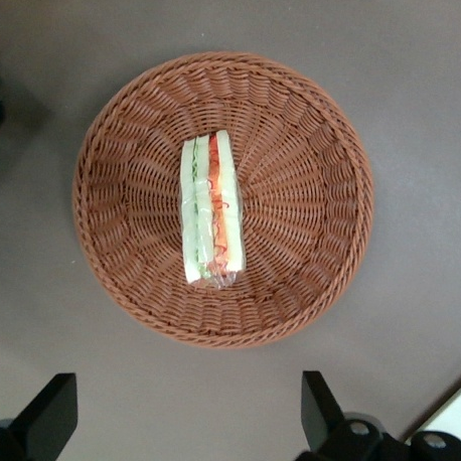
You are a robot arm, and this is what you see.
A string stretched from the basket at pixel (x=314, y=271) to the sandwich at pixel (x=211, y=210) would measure 146 millimeters.
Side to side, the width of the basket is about 290 millimeters.
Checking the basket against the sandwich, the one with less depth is the sandwich.
